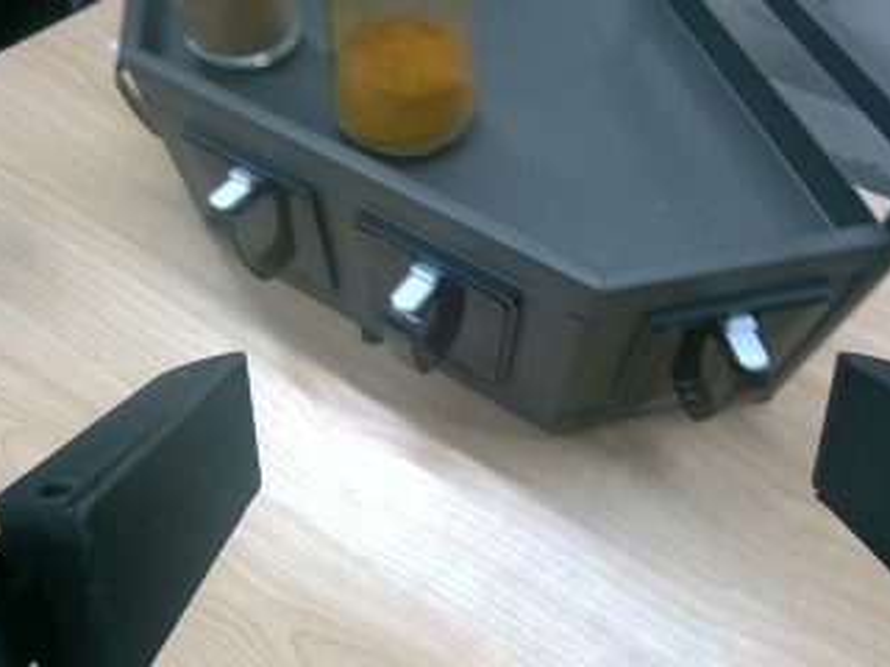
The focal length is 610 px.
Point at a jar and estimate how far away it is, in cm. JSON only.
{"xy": [404, 90], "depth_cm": 23.4}
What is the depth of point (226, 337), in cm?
34.9
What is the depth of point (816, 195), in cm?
26.0
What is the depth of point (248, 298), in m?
0.36
